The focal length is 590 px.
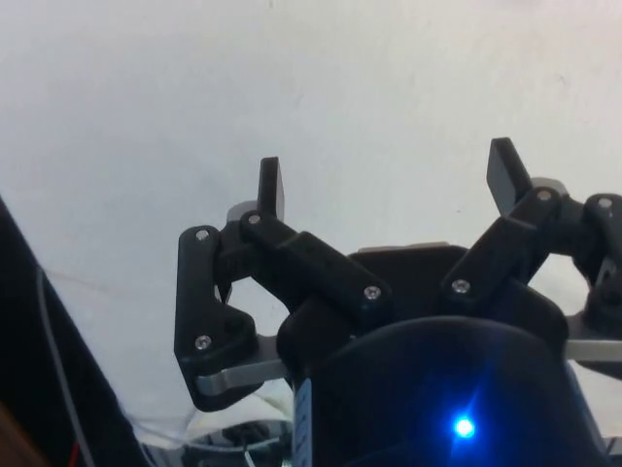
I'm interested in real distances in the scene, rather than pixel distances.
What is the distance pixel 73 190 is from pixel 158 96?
0.146 meters

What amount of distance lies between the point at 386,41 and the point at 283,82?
3.68 inches

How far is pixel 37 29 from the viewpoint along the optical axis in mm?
479

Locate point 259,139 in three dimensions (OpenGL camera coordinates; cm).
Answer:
(-5.0, 9.8, -55.4)

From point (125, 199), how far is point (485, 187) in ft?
1.192

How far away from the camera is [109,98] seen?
1.713ft

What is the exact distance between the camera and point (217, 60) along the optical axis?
1.639ft

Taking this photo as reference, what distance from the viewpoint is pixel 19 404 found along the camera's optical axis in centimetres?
109.6

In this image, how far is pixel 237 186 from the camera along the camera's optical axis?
591mm

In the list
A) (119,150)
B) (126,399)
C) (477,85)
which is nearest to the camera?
(477,85)

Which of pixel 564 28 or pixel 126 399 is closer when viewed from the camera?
pixel 564 28

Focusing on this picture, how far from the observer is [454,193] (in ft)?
1.975

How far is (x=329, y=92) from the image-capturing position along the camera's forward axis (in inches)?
20.53

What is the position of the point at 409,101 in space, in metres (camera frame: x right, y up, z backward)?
(0.086, 0.127, -0.529)

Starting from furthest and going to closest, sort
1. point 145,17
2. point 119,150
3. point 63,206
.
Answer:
point 63,206 → point 119,150 → point 145,17

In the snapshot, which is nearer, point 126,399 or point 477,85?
point 477,85

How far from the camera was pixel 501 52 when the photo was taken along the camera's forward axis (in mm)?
499

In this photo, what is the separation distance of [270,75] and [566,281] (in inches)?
16.80

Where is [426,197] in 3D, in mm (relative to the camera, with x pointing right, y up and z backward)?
(116, 47, -605)

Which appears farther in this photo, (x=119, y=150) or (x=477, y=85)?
(x=119, y=150)

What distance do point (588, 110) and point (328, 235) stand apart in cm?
27.7

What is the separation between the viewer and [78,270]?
672mm

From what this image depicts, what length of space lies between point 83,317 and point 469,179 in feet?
1.591
